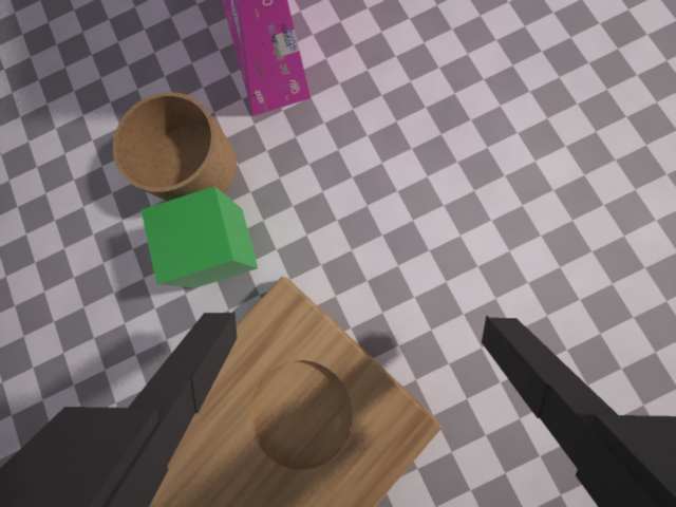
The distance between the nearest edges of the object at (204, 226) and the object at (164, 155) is 0.006 m.
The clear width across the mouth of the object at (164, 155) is 0.046 m.
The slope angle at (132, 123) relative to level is 89 degrees.
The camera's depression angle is 81 degrees.
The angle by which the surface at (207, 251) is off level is 0 degrees.
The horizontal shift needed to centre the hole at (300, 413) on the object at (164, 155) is 0.139 m.
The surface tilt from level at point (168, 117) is 88 degrees.
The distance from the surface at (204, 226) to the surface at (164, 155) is 0.067 m.
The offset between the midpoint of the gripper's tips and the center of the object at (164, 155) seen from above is 0.124 m.
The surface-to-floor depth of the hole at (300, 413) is 0.005 m.
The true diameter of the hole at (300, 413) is 0.046 m.
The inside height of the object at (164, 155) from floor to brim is 0.024 m.
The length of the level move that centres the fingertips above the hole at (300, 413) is 0.048 m.
